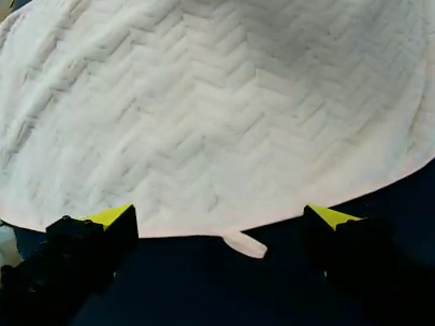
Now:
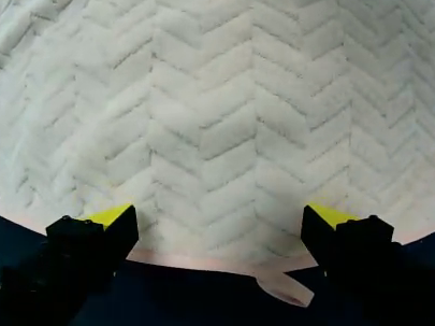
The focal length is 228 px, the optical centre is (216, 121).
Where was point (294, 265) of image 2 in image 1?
[251, 228]
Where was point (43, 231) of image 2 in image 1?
hidden
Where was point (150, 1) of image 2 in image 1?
[130, 74]
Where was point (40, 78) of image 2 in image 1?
[68, 132]
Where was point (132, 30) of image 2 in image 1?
[123, 95]
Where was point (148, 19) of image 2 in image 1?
[131, 87]
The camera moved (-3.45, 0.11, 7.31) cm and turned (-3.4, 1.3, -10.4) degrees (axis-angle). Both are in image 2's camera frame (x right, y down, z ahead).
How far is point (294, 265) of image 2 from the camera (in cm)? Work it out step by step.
Match in image 1: (251, 228)
Lens distortion: too large to triangulate
Estimated depth ≈ 10.4 cm
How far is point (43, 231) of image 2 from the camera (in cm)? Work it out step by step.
Match in image 1: hidden, so can't triangulate
Estimated depth ≈ 11.2 cm
